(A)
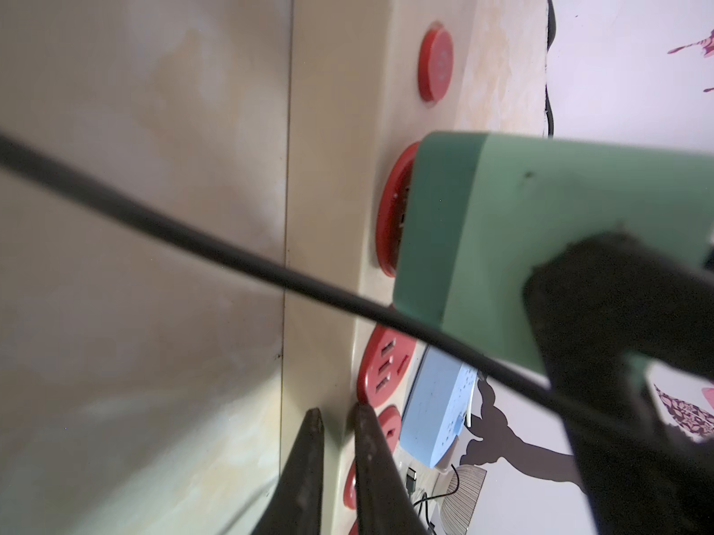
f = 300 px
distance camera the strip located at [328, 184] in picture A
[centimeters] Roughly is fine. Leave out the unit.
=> 8
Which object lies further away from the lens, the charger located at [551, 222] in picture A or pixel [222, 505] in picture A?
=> pixel [222, 505] in picture A
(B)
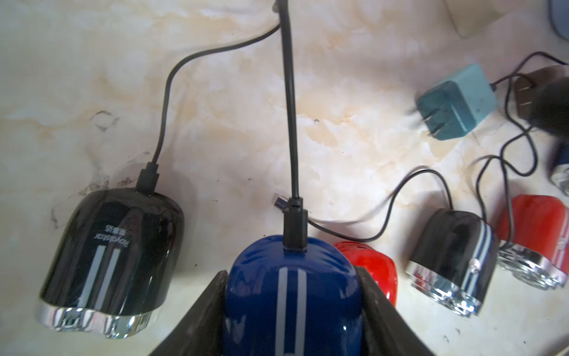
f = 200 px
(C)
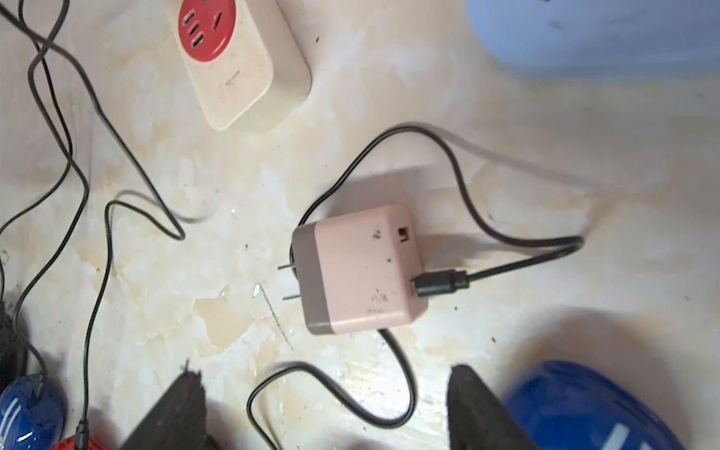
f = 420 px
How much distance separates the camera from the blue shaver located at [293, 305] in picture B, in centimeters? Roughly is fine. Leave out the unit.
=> 7
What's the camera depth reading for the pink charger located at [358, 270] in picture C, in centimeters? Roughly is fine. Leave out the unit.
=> 16
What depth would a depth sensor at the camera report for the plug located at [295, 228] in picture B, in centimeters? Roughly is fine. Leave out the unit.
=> 8
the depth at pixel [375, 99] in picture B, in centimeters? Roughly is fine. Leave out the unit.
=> 17
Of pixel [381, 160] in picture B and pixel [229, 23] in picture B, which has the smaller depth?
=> pixel [229, 23] in picture B
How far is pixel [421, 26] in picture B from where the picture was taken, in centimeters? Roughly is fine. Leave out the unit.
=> 18
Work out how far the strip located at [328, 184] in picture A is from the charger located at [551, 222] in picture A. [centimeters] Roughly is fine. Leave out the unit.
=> 5
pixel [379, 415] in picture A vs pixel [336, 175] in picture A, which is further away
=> pixel [379, 415] in picture A
